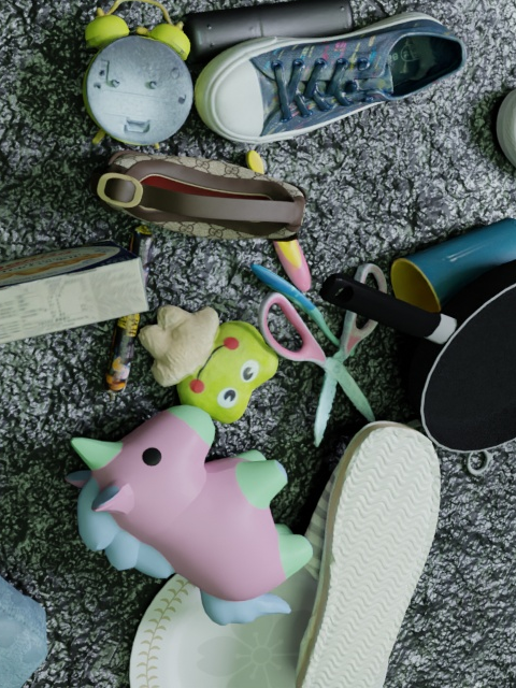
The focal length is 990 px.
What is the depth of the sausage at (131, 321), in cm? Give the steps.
Opposite edges: (146, 225), (114, 391)
True size across the line of sight ≈ 14.1 cm
Size in the image = √((146 - 114)² + (391 - 225)²) = 169 px
Depth = focal length · true size / size in the image = 990 · 14.1 / 169 = 82.6 cm
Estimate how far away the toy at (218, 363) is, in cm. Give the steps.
Opposite edges: (141, 329), (244, 412)
True size across the line of sight ≈ 11.3 cm
Size in the image = √((244 - 141)² + (412 - 329)²) = 132 px
Depth = focal length · true size / size in the image = 990 · 11.3 / 132 = 84.8 cm
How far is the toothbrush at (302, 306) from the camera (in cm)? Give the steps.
Opposite edges: (250, 264), (339, 340)
True size across the line of sight ≈ 10.4 cm
Size in the image = √((339 - 250)² + (340 - 264)²) = 117 px
Depth = focal length · true size / size in the image = 990 · 10.4 / 117 = 88.0 cm
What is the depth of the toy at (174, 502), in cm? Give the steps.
Opposite edges: (72, 439), (305, 565)
True size across the line of sight ≈ 22.1 cm
Size in the image = √((305 - 72)² + (565 - 439)²) = 265 px
Depth = focal length · true size / size in the image = 990 · 22.1 / 265 = 82.6 cm
